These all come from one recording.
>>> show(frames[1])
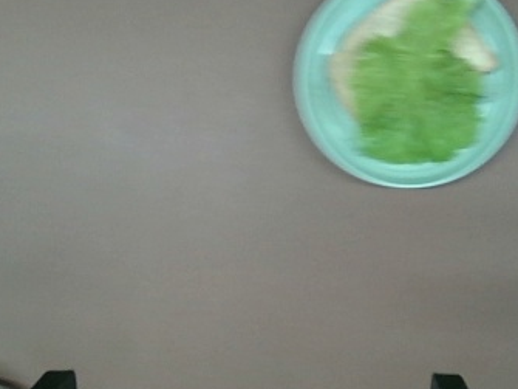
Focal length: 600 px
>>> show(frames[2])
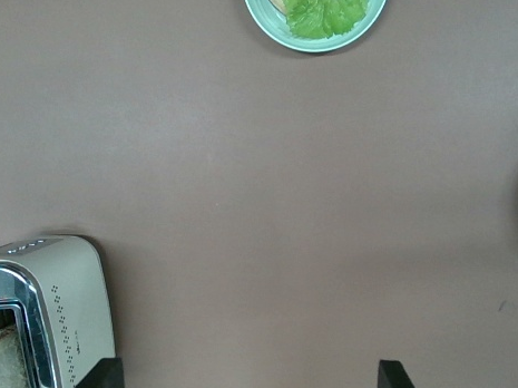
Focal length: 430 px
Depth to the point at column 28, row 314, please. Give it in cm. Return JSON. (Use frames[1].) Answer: {"estimate_cm": 62.1}
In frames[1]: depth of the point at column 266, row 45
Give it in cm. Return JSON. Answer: {"estimate_cm": 56.9}
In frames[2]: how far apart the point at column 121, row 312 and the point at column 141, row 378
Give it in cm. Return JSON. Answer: {"estimate_cm": 11.3}
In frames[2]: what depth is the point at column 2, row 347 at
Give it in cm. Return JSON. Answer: {"estimate_cm": 49.6}
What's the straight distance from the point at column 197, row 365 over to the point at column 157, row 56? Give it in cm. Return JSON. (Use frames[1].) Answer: {"estimate_cm": 30.3}
